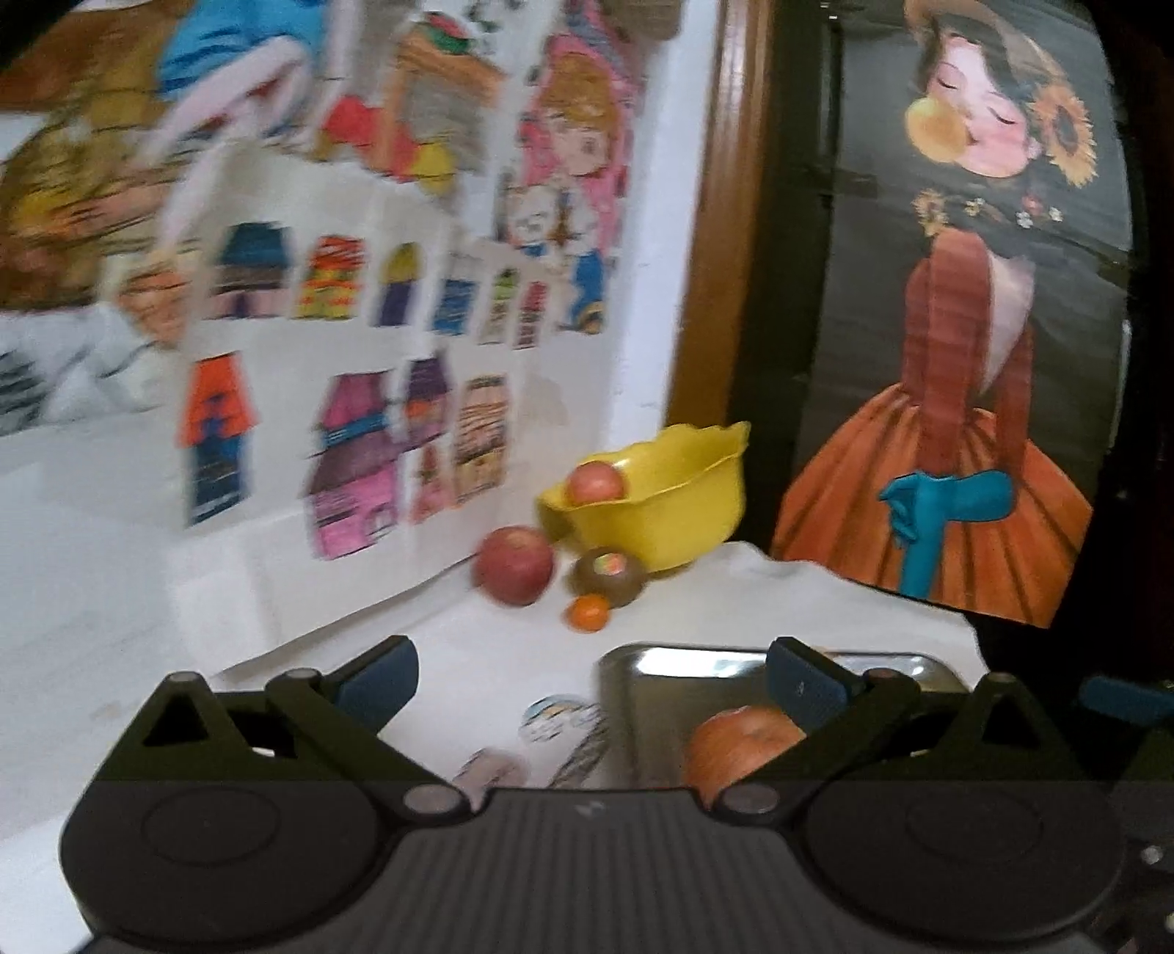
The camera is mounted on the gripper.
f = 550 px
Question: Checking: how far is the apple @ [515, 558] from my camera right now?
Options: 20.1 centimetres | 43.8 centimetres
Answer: 43.8 centimetres

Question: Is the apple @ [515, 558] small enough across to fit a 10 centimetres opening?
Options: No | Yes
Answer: Yes

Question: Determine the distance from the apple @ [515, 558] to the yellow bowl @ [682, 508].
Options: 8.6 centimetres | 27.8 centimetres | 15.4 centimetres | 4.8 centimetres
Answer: 15.4 centimetres

